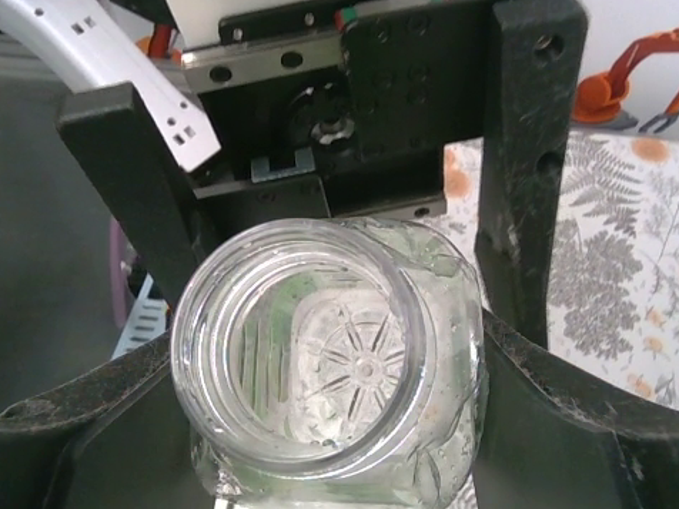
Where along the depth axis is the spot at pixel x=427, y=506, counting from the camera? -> 10.5cm
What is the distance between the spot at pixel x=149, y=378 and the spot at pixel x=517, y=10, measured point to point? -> 11.7cm
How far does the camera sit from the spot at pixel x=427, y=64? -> 14.8cm
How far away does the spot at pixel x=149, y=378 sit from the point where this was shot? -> 9.5cm
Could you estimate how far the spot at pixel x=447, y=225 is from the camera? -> 56.7cm
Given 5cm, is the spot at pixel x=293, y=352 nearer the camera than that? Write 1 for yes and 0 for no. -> 0
